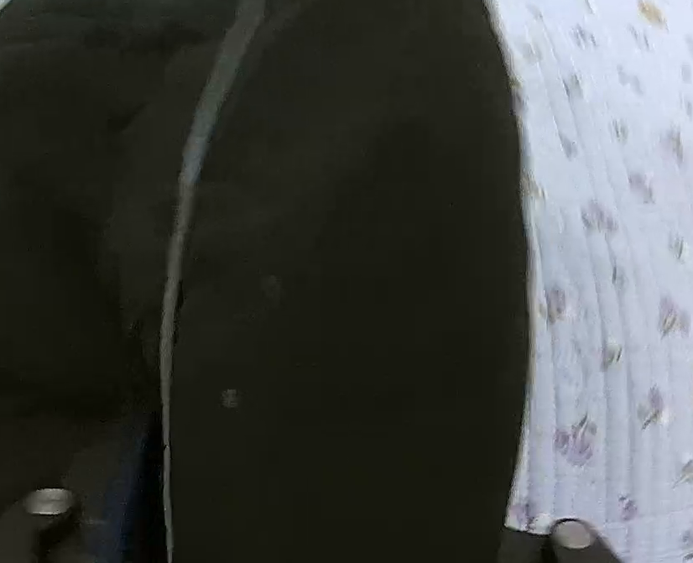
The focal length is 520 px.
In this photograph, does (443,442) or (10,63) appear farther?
(10,63)

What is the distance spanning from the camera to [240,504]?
7.0 centimetres

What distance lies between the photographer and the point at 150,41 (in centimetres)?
18.6

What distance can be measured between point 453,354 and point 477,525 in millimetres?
24

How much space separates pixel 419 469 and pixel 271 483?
0.069 ft

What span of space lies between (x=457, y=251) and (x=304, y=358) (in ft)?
0.087

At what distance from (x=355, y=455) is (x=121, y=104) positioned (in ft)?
0.545

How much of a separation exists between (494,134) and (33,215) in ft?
0.475

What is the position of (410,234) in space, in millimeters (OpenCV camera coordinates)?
(9, -7, 75)

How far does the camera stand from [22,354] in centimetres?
13.5

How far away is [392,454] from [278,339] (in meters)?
0.023

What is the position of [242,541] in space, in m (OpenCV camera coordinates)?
(-0.014, 0.038, 0.069)

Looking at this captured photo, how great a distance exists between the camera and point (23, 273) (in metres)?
0.140

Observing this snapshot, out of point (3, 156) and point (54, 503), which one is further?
point (3, 156)

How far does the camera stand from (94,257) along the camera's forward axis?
154 millimetres

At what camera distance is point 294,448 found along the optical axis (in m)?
0.070

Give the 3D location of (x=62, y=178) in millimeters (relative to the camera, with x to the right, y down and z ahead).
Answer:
(-97, -37, 158)

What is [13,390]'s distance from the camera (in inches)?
5.32

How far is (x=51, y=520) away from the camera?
67 millimetres

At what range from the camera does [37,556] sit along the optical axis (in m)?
0.059

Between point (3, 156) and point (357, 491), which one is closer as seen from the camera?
point (357, 491)
